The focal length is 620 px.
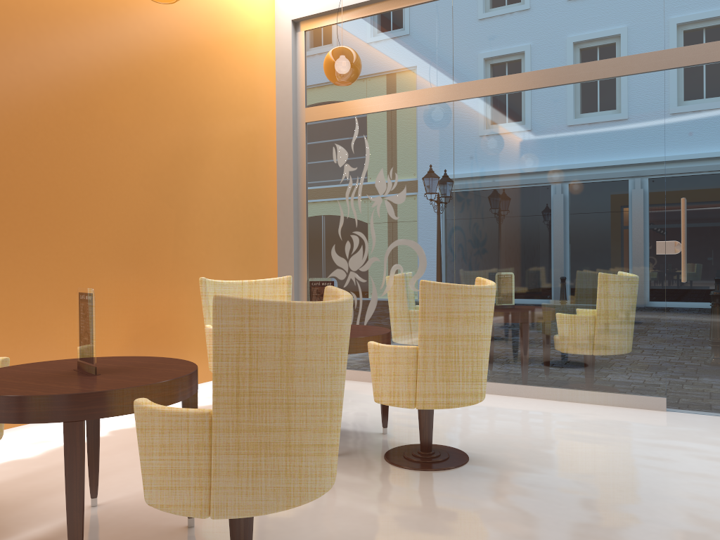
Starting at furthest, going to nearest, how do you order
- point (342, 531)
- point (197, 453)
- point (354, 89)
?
point (354, 89), point (342, 531), point (197, 453)

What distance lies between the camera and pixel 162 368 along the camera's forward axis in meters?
2.57

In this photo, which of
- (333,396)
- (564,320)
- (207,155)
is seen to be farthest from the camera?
(207,155)

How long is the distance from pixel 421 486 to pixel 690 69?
353cm

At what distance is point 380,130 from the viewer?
5.73m

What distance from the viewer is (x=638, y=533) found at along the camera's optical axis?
252 centimetres

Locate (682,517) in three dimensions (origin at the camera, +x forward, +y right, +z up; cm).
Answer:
(267, 138, -106)

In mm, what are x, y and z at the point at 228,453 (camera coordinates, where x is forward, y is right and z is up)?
(1817, -382, -536)

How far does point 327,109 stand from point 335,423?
4.46 metres

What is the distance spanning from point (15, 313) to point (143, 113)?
5.87ft

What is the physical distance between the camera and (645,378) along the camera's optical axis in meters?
4.64

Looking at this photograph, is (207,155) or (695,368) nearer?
(695,368)

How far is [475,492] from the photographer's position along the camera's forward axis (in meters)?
2.99

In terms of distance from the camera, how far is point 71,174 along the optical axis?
13.9ft

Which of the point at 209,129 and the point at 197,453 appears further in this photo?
the point at 209,129

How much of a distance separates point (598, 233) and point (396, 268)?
5.76ft

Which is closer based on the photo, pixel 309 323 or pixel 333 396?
pixel 309 323

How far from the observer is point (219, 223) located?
5498mm

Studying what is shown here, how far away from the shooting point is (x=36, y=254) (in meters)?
4.02

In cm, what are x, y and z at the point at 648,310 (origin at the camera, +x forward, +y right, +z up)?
(462, 214, -30)

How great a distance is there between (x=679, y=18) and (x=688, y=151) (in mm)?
963

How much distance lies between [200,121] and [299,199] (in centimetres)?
129

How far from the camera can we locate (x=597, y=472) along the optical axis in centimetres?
325
